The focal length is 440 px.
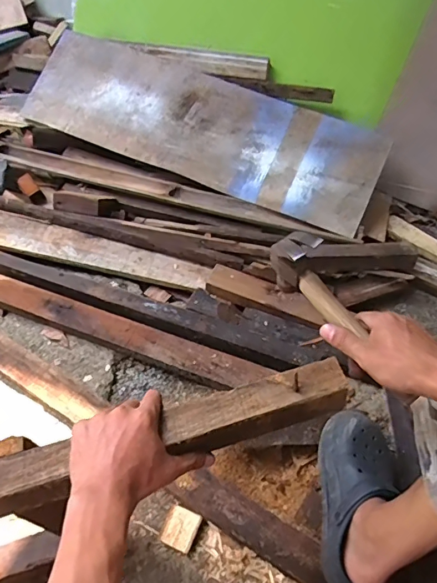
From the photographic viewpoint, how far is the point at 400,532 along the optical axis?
56.7cm

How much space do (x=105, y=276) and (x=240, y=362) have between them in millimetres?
388

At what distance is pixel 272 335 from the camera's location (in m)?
0.910

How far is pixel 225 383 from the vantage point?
864mm

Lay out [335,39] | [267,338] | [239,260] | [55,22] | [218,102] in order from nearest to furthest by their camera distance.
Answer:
[267,338] → [239,260] → [218,102] → [335,39] → [55,22]

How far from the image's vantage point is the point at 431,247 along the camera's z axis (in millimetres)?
1062

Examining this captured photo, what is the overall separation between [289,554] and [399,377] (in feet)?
1.422

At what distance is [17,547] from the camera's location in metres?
0.642

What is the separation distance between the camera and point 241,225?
3.486 feet

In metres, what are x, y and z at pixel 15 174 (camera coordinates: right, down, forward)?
(-0.537, -0.310, 1.174)

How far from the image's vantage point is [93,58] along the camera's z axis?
1179mm

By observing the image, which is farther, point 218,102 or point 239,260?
point 218,102

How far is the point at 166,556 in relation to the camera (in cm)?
73.9

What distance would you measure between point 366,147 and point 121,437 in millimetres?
945

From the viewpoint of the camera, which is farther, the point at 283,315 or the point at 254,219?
the point at 254,219

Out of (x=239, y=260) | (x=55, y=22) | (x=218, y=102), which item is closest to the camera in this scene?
(x=239, y=260)

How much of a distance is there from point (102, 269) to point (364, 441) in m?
0.652

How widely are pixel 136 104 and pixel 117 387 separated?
721 mm

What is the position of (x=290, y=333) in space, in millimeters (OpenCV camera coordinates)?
(149, 87, 914)

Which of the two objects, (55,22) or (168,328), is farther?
(55,22)

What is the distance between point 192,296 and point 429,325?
1.737 ft

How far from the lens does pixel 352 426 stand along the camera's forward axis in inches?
29.04

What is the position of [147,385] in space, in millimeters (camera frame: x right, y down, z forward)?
(-147, 194, 922)
